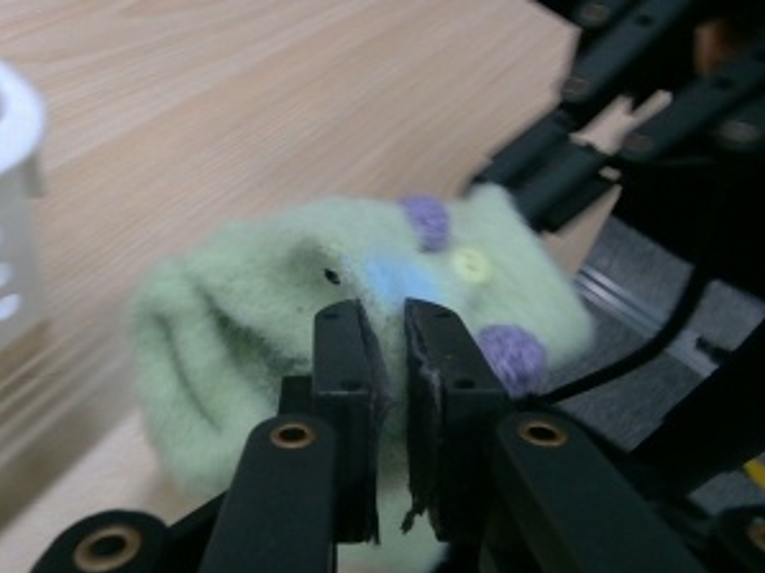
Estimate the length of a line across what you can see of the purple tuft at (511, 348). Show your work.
Real size ≈ 1.4 cm
Endpoints: (496, 326), (536, 385)
Size in pixels = √((536 − 496)² + (385 − 326)²) = 71 px
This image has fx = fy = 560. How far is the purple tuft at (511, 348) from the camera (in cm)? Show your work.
Distance = focal length × real size ÷ size in pixels = 560 × 1.4 ÷ 71 = 11.0 cm
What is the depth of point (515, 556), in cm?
6.9
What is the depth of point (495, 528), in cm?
7.4
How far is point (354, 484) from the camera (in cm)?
7.7
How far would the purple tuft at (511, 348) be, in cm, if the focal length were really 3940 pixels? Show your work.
Distance = focal length × real size ÷ size in pixels = 3940 × 1.4 ÷ 71 = 77.7 cm
